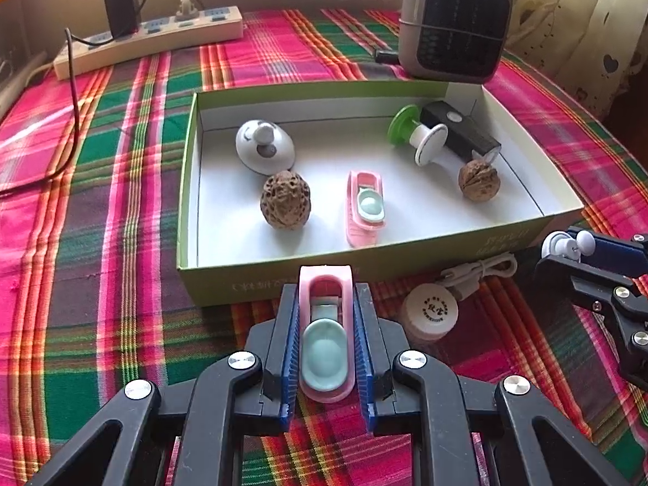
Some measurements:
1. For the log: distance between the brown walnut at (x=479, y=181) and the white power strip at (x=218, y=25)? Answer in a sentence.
Going straight from the brown walnut at (x=479, y=181) to the white power strip at (x=218, y=25) covers 337 mm.
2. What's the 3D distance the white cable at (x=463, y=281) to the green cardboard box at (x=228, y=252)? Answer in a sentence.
The white cable at (x=463, y=281) and the green cardboard box at (x=228, y=252) sit about 125 mm from each other.
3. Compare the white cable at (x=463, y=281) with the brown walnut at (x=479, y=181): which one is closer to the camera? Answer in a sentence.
Measured from the camera, the closer of the white cable at (x=463, y=281) and the brown walnut at (x=479, y=181) is the white cable.
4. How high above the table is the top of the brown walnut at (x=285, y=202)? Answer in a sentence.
Measured up from the table, the highest point of the brown walnut at (x=285, y=202) is at 31 mm.
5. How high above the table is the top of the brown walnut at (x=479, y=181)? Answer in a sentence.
Measured up from the table, the highest point of the brown walnut at (x=479, y=181) is at 26 mm.
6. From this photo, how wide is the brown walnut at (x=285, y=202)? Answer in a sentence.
The brown walnut at (x=285, y=202) is approximately 26 mm in width.
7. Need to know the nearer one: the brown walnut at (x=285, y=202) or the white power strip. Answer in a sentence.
Between the white power strip and the brown walnut at (x=285, y=202), the nearer to the camera turns out to be the brown walnut.
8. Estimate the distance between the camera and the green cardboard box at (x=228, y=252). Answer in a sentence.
Relative to the camera, the green cardboard box at (x=228, y=252) sits at a depth of 174 mm.
